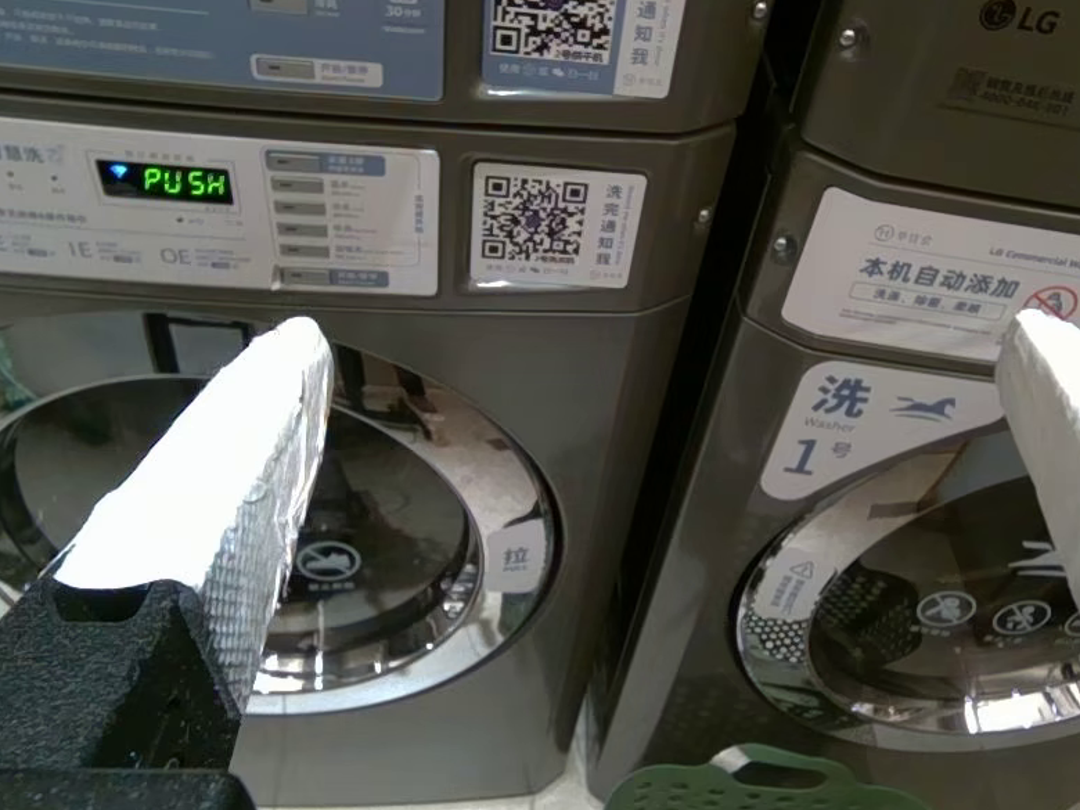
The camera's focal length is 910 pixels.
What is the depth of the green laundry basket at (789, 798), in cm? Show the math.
Physical size ≈ 33.6 cm
Opposite edges: (609, 798), (913, 798)
Size in pixels = 913 - 609 = 304 px
Distance = focal length * physical size / size in pixels = 910 * 33.6 / 304 = 100.6 cm
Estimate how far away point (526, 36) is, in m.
0.468
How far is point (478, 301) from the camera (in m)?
0.592
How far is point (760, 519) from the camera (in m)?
0.746
